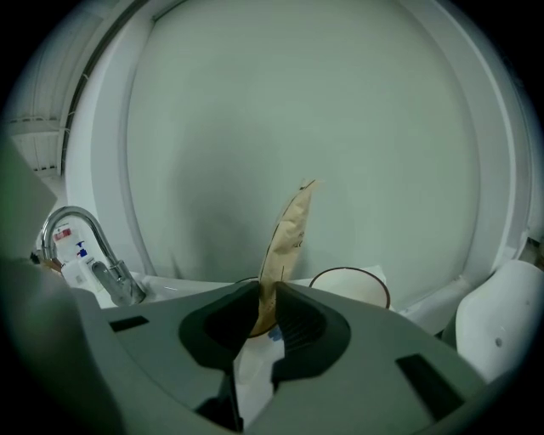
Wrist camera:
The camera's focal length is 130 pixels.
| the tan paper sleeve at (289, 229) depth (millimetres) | 105 |
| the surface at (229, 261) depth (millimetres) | 345 |
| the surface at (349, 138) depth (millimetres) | 229 |
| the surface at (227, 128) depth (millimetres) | 261 |
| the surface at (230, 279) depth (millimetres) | 358 |
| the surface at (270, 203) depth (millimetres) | 291 |
